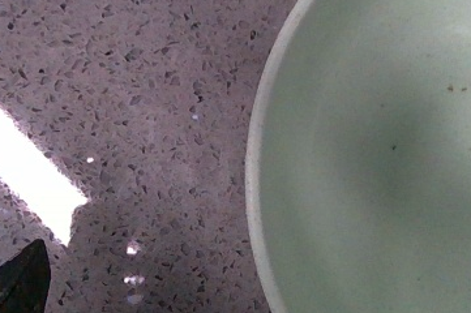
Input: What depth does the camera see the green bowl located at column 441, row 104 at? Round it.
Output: About 16 cm
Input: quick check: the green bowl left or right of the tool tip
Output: Right
